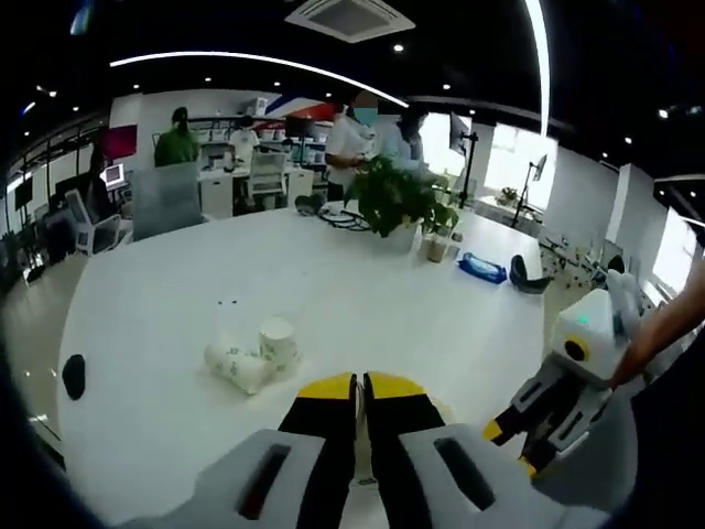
[request] Could you estimate how far the potted plant located at (397, 200) is from the camera? Tell me briefly.
[reply] Close to 0.658 m.
[request] Estimate depth: the big white table located at (331, 298). Tell me briefly.
[reply] 0.520 m from the camera.
[request] Depth reading at the spot at (164, 302)? Tell me briefly.
[reply] 0.391 m, roughly.
